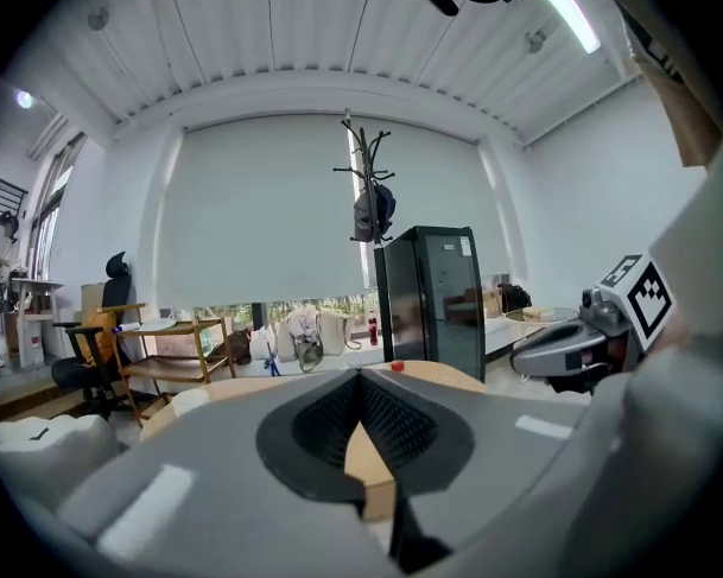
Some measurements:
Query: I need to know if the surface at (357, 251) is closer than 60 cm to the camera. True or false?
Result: false
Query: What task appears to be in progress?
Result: Handling items with two grippers
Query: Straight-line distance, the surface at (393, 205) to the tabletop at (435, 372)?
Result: approximately 77.7 cm
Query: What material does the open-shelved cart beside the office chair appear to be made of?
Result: It appears to be made of wood.
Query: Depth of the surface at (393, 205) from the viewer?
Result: approximately 84.8 cm
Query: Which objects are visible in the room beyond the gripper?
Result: An office chair, a shelved cart, several bags, a coat rack, a dark glass-fronted cabinet and a second gripper bearing a black-and-white marker are visible.
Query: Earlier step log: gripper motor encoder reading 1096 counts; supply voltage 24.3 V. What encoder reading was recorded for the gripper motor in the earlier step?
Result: The recorded encoder reading was 1096 counts.
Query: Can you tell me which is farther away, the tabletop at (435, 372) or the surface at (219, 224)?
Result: the surface at (219, 224)
